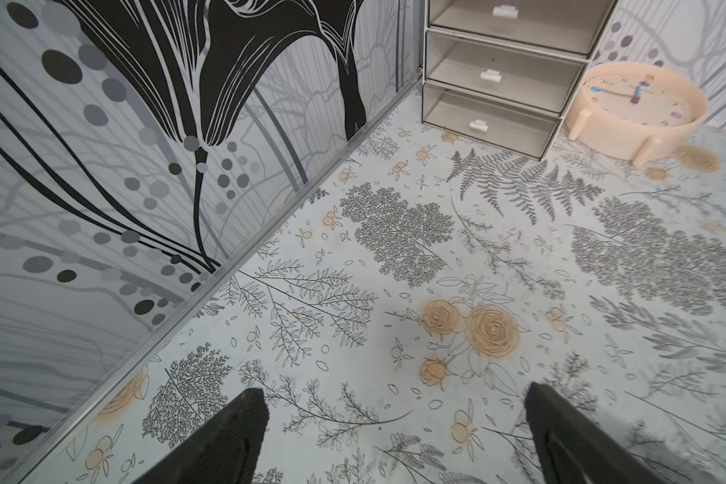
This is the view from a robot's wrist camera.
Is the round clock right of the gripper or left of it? Right
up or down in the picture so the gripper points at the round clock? Up
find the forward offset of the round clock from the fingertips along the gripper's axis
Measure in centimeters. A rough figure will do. 27 cm
